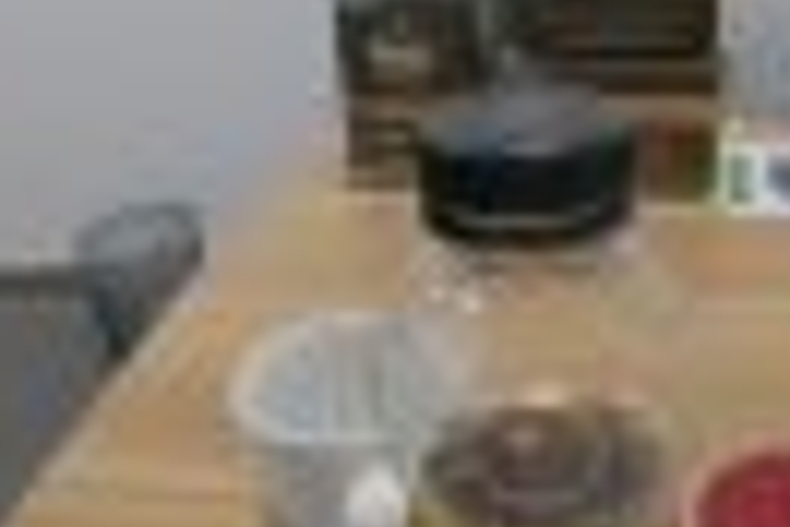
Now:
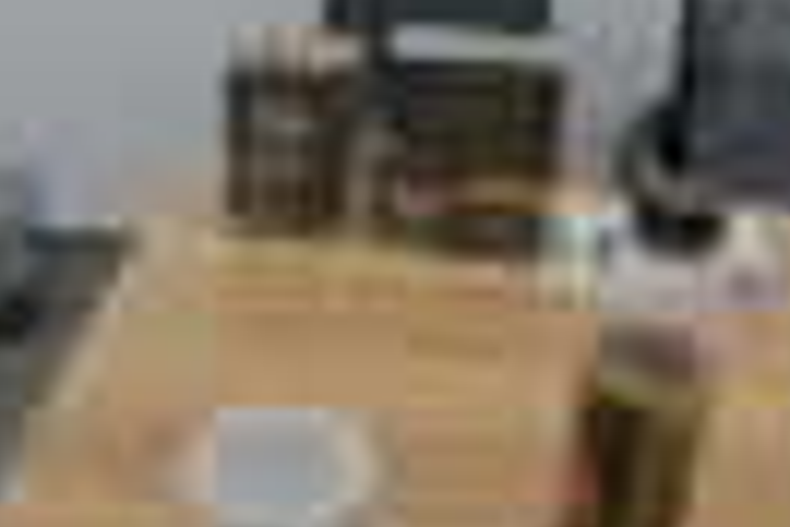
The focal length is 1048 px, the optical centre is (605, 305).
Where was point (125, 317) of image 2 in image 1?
[226, 280]
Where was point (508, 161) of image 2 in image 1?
[663, 75]
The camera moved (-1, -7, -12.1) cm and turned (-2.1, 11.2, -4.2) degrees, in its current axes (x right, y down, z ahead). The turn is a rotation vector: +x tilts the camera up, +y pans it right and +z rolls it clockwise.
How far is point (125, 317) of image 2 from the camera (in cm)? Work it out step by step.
In image 1: (226, 280)
Lens distortion: too large to triangulate
Depth by eye ≈ 69.9 cm
